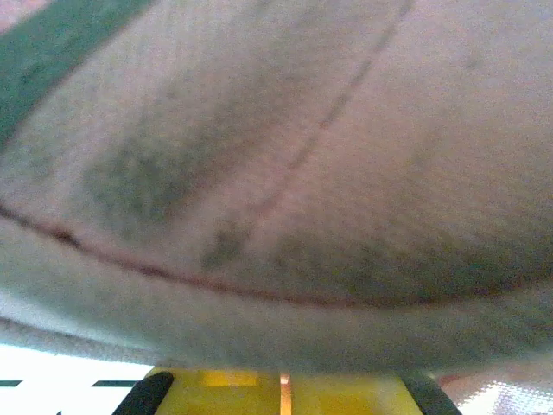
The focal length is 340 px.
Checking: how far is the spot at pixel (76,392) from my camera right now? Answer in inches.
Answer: The depth is 6.9 in.
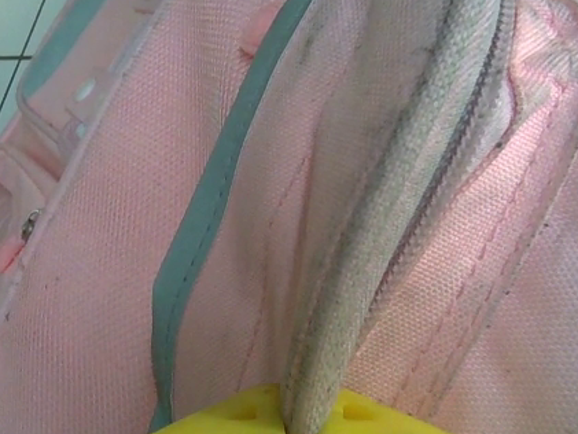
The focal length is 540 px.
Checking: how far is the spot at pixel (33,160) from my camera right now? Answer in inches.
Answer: The depth is 10.1 in.
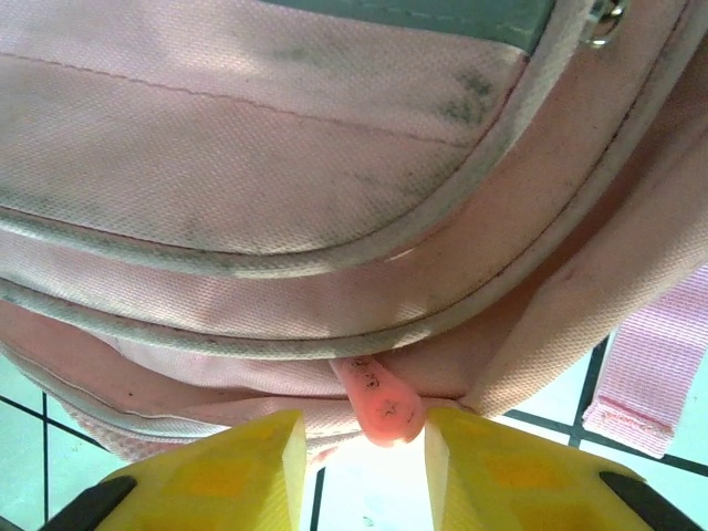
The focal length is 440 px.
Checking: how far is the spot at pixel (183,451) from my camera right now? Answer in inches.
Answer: The depth is 2.8 in.
